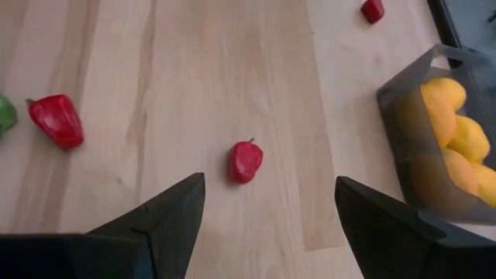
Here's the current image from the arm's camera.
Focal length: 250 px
Moving the green pepper at pixel column 8, row 109 the greatest distance sideways to touch a side border, which border, left or right, would it touch?
(a) right
(b) left
a
One person says the green pepper at pixel column 8, row 109 is left of the yellow fruit at pixel column 452, row 89 in the camera view; another says right. Which word did the correct person use: left or right?
(a) right
(b) left
b
Imagine wiping the image blank with a sideways stroke beginning at the left border. Does the red pepper at pixel column 52, row 111 vanish ahead of the centre point?
(a) yes
(b) no
a
Does reaching the yellow fruit at pixel column 452, row 89 with the camera take a longer move than reaching the green pepper at pixel column 8, row 109?
(a) no
(b) yes
b
For an observer opposite the camera and looking at it, does the yellow fruit at pixel column 452, row 89 appear to the right of the red pepper at pixel column 52, row 111?
(a) yes
(b) no
b
With view-space z negative in front of the camera, would the green pepper at pixel column 8, row 109 or the yellow fruit at pixel column 452, row 89 have a z of smaller magnitude? Select the yellow fruit at pixel column 452, row 89 or the green pepper at pixel column 8, row 109.
(a) the green pepper
(b) the yellow fruit
a
